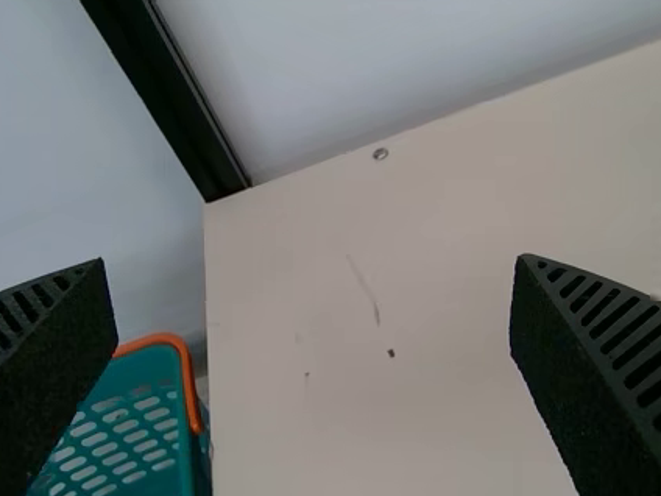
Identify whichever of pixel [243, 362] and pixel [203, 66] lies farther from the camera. pixel [203, 66]
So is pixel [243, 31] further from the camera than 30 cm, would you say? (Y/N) Y
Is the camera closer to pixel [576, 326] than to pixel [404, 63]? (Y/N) Y
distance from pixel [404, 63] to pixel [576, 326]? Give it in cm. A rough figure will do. 48
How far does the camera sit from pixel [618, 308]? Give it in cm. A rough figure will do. 10
